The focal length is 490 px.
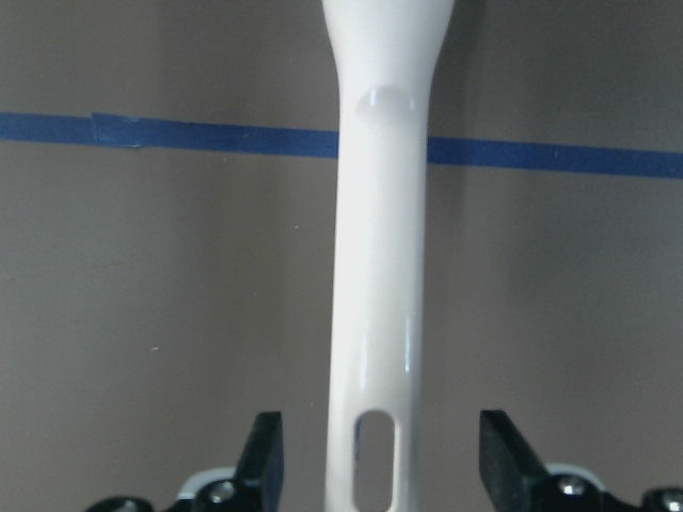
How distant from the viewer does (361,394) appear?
129mm

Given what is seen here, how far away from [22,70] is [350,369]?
157mm

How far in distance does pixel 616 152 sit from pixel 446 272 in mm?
79

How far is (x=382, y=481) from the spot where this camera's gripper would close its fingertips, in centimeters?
8.5

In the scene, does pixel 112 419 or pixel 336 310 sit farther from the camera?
pixel 112 419

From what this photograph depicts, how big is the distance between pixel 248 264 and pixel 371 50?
0.102m

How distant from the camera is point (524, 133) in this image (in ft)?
0.611

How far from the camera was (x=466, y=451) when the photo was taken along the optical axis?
227 millimetres

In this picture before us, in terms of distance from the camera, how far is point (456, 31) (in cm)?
17.5

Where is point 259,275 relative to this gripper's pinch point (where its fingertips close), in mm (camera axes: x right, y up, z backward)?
(-46, 51, -39)

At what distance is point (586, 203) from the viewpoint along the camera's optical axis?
19.5 centimetres

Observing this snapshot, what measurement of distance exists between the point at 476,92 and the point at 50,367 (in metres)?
0.205

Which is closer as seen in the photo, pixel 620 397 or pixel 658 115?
pixel 658 115

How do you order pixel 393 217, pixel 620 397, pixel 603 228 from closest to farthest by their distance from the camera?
1. pixel 393 217
2. pixel 603 228
3. pixel 620 397

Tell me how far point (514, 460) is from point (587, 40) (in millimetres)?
148

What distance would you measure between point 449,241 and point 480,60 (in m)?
0.068

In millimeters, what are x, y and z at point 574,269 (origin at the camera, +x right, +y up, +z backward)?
(93, -7, -203)

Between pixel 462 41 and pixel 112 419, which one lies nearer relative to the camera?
pixel 462 41

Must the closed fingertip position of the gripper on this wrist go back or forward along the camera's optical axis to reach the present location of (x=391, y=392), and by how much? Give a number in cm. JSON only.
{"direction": "back", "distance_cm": 3.2}

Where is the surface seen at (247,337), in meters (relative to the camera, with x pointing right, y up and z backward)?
(-0.042, -0.036, -0.207)

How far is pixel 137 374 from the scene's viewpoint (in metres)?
0.210

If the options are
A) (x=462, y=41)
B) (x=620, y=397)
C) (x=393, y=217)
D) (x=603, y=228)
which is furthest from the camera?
(x=620, y=397)

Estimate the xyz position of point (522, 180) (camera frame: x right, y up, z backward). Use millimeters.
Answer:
(68, 28, -191)

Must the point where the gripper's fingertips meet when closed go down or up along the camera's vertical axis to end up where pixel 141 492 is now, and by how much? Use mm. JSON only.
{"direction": "down", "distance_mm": 51}

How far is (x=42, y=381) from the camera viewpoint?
8.24 inches

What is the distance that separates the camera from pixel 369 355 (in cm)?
12.8

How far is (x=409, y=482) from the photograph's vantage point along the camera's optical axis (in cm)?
13.0
